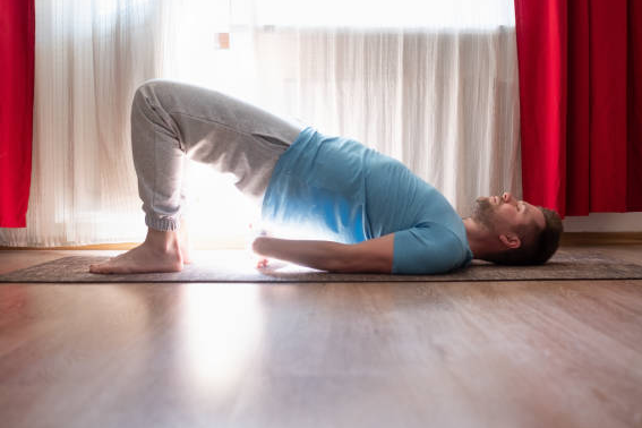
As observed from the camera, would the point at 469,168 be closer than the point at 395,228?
No

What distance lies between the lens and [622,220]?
2.72 m

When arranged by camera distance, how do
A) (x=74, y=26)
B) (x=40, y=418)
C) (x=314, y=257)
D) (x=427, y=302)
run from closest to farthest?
(x=40, y=418)
(x=427, y=302)
(x=314, y=257)
(x=74, y=26)

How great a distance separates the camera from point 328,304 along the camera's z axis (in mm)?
1249

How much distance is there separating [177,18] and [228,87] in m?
0.39

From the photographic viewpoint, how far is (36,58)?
247cm

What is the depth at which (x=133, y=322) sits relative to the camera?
1084 millimetres

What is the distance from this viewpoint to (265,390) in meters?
0.70

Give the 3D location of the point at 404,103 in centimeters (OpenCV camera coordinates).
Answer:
(40, -53, 252)

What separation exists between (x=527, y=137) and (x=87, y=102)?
6.83ft

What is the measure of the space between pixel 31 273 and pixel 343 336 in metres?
1.23

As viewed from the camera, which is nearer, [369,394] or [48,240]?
[369,394]

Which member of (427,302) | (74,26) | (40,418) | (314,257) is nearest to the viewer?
(40,418)

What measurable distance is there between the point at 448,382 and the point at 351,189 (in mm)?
952

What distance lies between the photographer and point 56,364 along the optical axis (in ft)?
2.66

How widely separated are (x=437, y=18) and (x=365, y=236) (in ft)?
4.40

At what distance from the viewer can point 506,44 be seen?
8.29ft

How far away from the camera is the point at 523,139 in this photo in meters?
2.51

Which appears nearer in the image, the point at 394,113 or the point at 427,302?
the point at 427,302

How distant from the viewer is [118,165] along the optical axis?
246 centimetres

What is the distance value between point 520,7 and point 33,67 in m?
2.30

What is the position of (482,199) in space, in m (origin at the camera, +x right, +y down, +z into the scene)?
(0.55, -0.05, 1.77)

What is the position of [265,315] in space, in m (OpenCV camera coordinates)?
(-0.12, 0.22, 1.15)
